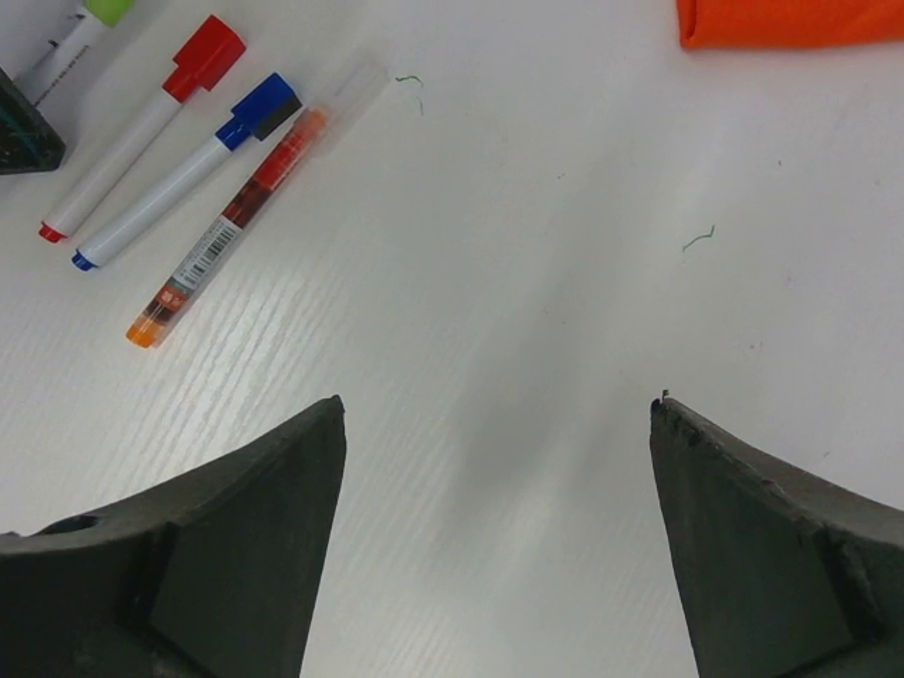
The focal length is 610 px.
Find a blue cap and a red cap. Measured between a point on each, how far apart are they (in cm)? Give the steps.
Blue cap: at (270, 102), depth ≈ 22.7 cm
Red cap: at (212, 50), depth ≈ 22.8 cm
Gap in the image plane ≈ 3.0 cm
Depth gap = 22.8 − 22.7 = 0.1 cm
Total distance = √(gap in the image plane² + depth gap²) = √(3.0² + 0.1²) = 3.0 cm
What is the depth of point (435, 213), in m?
0.244
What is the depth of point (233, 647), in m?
0.087
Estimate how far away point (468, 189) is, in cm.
24.5
